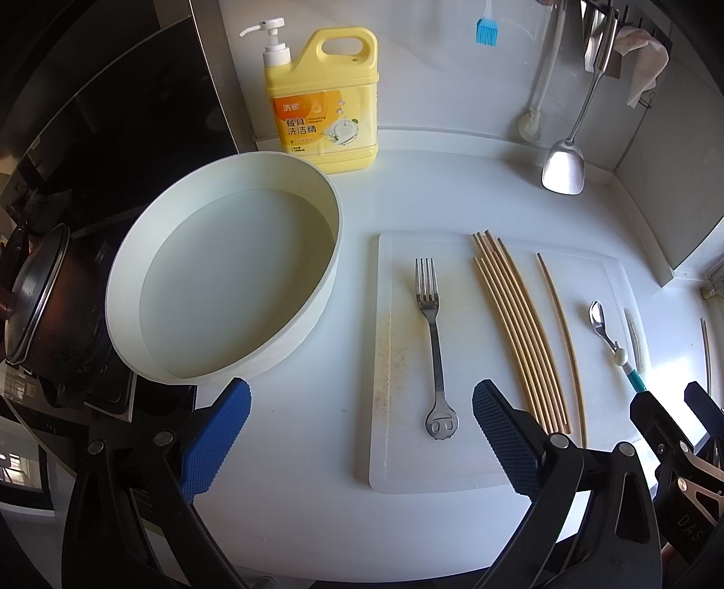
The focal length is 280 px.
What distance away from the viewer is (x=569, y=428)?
199mm

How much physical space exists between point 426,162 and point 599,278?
316mm

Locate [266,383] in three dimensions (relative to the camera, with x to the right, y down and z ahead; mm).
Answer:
(-93, 78, 253)

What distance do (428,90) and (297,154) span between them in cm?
22.2

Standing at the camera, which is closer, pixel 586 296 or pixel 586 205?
pixel 586 296

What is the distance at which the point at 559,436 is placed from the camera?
6.2 centimetres

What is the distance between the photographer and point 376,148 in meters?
0.36

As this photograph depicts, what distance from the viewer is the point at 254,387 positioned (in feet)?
0.83

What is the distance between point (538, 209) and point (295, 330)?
388 millimetres

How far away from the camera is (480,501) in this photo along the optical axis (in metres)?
0.19

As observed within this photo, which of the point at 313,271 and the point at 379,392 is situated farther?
the point at 313,271

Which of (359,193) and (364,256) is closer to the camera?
(364,256)

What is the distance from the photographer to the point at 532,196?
1.184 ft

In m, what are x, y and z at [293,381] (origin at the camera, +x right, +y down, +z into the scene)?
(-0.065, 0.074, 0.253)

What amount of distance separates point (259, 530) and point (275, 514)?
2.9 centimetres

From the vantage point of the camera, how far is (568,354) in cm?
23.7

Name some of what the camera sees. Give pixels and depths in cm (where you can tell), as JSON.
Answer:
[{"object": "steel fork", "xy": [432, 331], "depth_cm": 25.7}, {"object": "round white basin", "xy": [226, 277], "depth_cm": 28.2}, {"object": "teal handle", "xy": [635, 380]}, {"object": "yellow detergent jug", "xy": [324, 102], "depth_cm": 27.1}, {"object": "white cutting board", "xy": [457, 471], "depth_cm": 20.0}, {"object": "dark pot", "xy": [41, 299]}]

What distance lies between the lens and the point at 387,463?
0.21 metres
